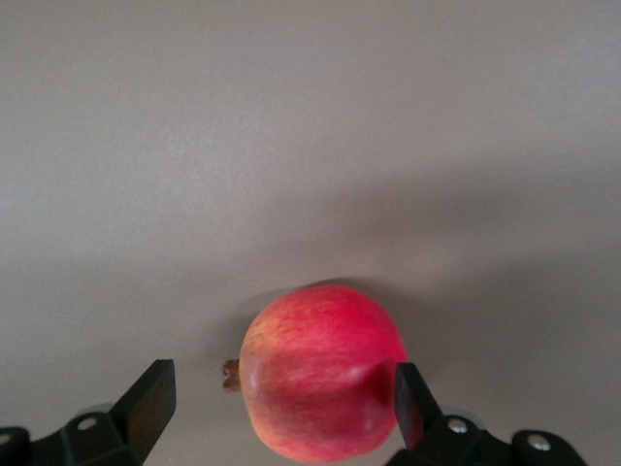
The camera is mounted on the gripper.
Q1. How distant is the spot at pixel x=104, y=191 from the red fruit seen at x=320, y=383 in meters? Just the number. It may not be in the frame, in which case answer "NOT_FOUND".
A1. 0.158

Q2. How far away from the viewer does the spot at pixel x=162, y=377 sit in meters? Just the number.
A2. 0.138

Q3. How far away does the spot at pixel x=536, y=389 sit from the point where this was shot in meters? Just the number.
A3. 0.203

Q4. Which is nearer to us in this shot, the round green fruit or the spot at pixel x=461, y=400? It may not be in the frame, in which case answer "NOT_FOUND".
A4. NOT_FOUND

